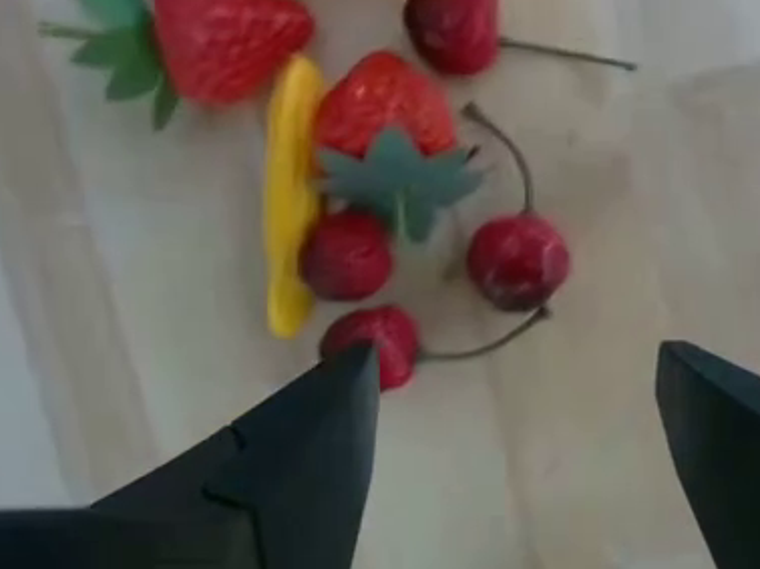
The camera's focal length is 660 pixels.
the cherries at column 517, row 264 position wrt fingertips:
left 0.1 centimeters, up 0.2 centimeters and forward 4.2 centimeters
